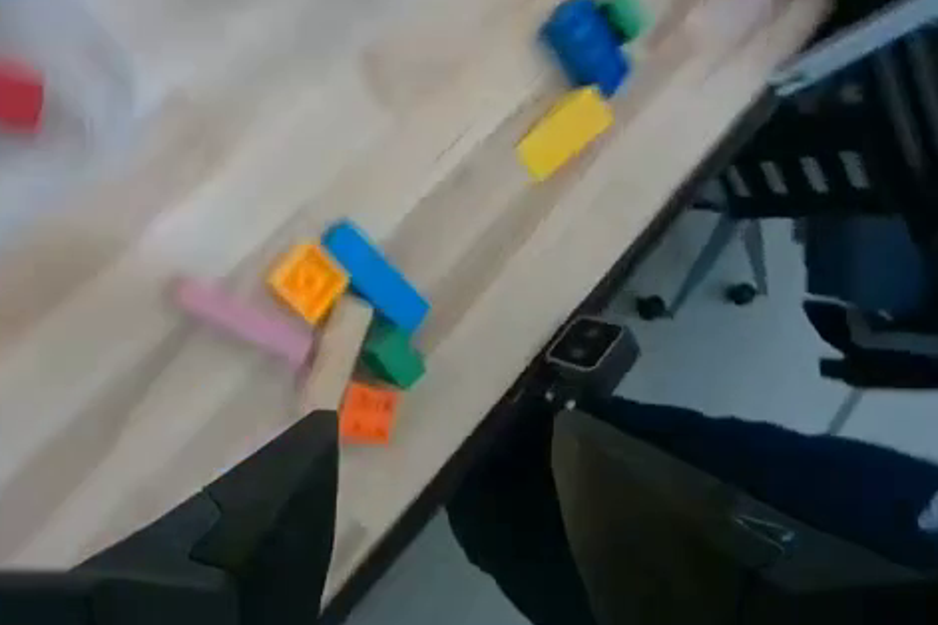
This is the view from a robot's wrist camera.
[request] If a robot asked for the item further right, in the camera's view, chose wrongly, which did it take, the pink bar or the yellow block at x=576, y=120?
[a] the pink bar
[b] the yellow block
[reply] [a]
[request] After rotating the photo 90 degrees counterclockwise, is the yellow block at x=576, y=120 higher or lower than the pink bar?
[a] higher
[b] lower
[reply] [a]
